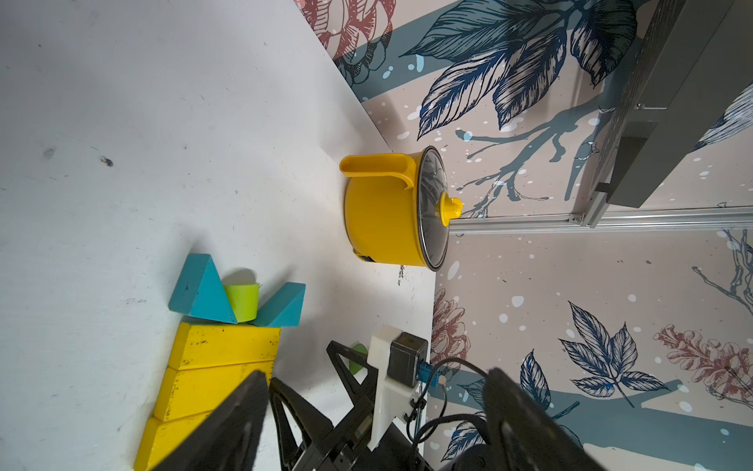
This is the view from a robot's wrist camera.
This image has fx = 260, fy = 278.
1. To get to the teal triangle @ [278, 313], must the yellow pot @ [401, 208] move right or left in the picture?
Left.
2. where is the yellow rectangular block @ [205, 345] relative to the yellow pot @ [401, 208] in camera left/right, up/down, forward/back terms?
0.165 meters left, 0.109 meters down and 0.136 meters back.
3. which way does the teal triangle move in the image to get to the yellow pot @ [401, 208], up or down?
Up.
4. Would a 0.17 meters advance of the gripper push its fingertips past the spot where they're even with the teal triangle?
Yes.
